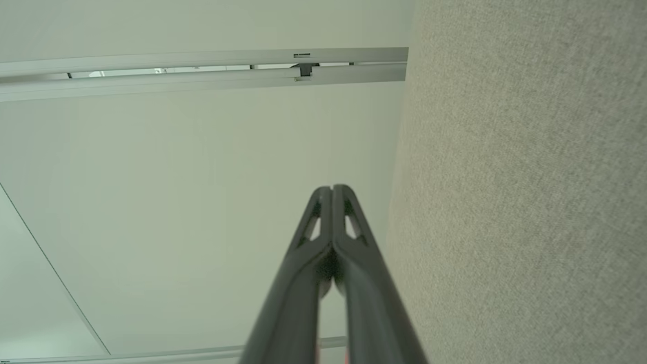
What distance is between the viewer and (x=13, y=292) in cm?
103.6

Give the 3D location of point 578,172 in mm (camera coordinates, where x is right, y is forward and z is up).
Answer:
(118, 156, 5)

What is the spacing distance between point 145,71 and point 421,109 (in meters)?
0.61

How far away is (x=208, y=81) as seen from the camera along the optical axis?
2.363ft

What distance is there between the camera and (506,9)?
19.6 cm

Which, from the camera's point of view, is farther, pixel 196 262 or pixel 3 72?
pixel 196 262

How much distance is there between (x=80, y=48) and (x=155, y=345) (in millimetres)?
1037

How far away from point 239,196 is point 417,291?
0.62 metres

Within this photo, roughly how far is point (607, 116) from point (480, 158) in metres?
0.10

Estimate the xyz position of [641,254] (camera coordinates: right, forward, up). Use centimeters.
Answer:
(12.4, 13.0, -2.8)

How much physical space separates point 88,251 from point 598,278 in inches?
45.27

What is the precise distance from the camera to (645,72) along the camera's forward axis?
0.12 m

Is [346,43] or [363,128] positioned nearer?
[346,43]

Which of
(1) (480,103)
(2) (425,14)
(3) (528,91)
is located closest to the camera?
(3) (528,91)

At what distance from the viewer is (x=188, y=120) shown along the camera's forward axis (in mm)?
766

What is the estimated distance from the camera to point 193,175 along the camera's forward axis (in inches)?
33.37

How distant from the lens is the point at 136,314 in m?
1.13

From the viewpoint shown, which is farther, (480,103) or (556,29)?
(480,103)

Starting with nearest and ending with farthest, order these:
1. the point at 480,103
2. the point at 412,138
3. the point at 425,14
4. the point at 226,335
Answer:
the point at 480,103 < the point at 425,14 < the point at 412,138 < the point at 226,335

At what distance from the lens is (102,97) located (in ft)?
2.36

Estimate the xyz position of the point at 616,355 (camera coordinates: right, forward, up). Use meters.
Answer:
(0.125, 0.143, -0.074)

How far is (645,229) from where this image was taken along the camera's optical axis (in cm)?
12.7

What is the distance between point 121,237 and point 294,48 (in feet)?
2.31
